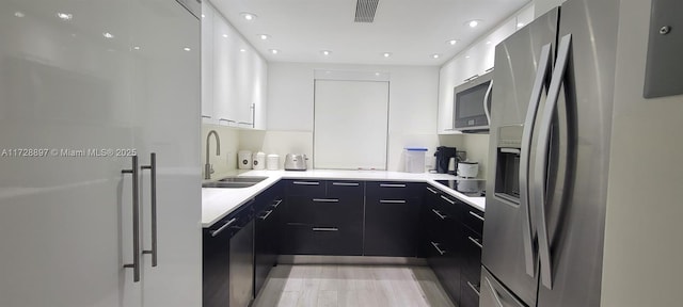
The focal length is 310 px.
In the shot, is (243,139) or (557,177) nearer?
(557,177)

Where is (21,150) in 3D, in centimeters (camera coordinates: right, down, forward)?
(-57, 0, 55)

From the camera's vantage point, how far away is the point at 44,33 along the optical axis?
1.89 ft

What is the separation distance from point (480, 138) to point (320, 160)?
1.83 m

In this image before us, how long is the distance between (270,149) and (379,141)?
1.34 meters

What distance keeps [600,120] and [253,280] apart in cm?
221

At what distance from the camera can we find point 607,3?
0.85 metres

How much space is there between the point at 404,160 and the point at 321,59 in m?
1.54

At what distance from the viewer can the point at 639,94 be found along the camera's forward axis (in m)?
0.58

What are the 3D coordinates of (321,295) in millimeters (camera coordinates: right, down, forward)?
(-165, 1190, 2557)

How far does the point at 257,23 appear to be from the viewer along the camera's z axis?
2455 millimetres

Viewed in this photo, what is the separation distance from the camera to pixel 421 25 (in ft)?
7.91

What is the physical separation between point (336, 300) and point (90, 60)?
2.35 metres

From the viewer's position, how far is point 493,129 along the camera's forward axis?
1471mm

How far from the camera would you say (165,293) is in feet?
3.31

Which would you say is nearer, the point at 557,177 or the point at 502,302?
the point at 557,177

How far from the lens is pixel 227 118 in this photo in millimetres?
2389

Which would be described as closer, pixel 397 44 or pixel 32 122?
pixel 32 122

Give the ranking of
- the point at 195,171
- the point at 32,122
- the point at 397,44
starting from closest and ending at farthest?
1. the point at 32,122
2. the point at 195,171
3. the point at 397,44

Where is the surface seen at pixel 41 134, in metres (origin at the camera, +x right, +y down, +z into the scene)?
(-0.57, -0.04, 0.58)

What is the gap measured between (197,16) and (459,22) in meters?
1.94

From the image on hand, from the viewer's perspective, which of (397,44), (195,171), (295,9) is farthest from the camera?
(397,44)

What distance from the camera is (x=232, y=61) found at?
2463 millimetres
